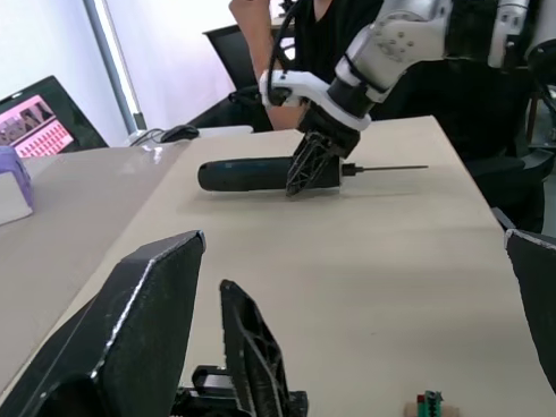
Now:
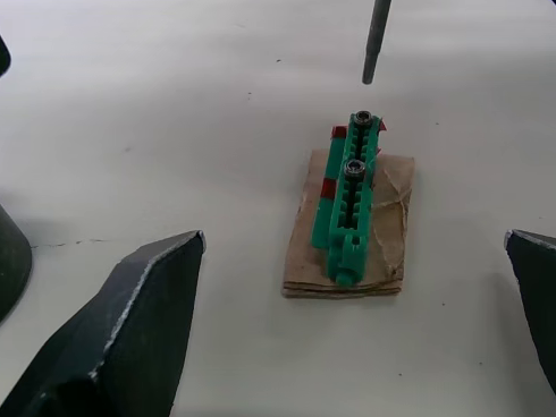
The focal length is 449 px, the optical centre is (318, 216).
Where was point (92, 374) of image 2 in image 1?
on the gripper
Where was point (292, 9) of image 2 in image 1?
[375, 294]
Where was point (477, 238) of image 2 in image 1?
out of view
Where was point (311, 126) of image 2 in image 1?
[402, 387]
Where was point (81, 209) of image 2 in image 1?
out of view
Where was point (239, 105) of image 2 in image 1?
[362, 374]
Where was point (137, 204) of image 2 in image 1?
out of view
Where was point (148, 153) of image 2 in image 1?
[323, 409]
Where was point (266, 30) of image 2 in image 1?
[363, 312]
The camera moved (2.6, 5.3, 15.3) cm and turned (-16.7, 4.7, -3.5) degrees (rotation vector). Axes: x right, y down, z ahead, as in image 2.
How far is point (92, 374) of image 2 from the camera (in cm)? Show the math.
Same point in image 1: it moves with the camera, so can't triangulate
Depth by eye ≈ 5.7 cm
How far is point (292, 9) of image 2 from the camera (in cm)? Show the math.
Same point in image 1: (375, 294)
Lens distortion: small
Corrected for the turn = (375, 294) rotated by (16.7, -4.7, 3.5) degrees = (337, 164)
Shift in y = 164 - 9 = 155 px
Pixels from centre = 164 - 216 = -52 px
Depth = (focal length * move down - pixels from centre * move ahead) / shift = (449 * 5.3 - (-52) * 15.3) / 155 = (2379.7 - (-795.6)) / 155 = 3175.3 / 155 = 20.5 cm
